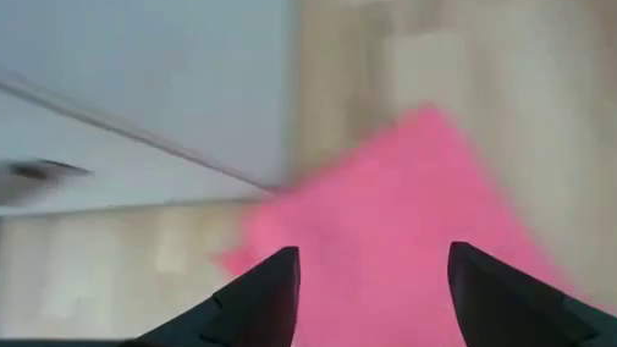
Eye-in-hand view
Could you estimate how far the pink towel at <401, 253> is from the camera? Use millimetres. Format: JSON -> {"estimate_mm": 229}
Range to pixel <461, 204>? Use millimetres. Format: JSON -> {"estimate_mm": 221}
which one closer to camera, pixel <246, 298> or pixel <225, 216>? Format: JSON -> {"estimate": "pixel <246, 298>"}
